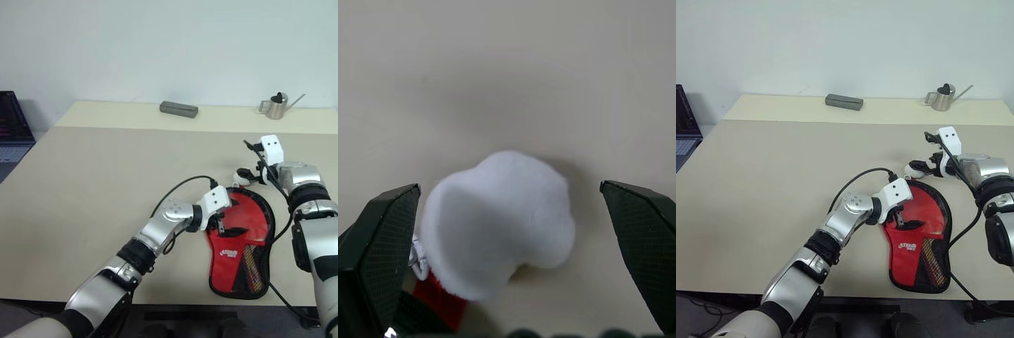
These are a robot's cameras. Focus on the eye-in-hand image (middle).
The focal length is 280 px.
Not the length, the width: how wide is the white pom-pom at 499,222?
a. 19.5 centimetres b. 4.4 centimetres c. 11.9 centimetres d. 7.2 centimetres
b
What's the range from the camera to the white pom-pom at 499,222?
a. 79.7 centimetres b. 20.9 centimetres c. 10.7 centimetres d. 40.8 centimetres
c
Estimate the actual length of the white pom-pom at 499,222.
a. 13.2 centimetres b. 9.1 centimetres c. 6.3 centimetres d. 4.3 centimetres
c
